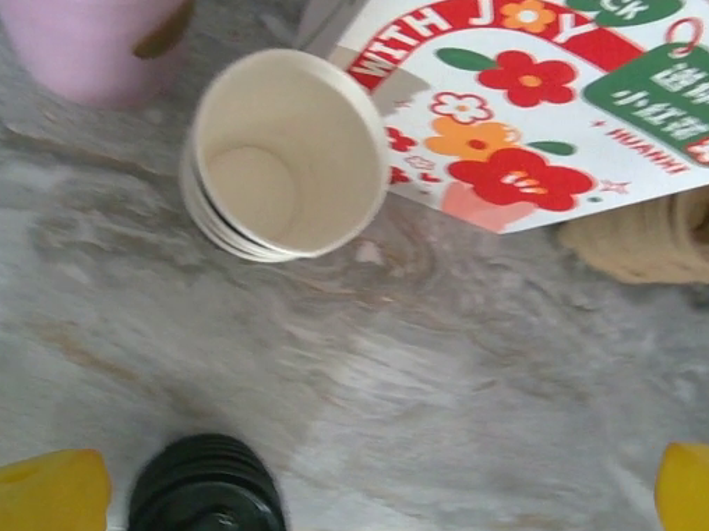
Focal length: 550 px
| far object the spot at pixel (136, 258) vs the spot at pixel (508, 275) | The spot at pixel (508, 275) |
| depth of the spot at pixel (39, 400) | 0.336 m |
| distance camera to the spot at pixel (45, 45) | 0.287 m |
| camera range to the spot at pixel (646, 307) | 0.522 m |
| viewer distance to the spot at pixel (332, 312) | 0.407 m |
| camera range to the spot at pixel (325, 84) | 0.255 m |
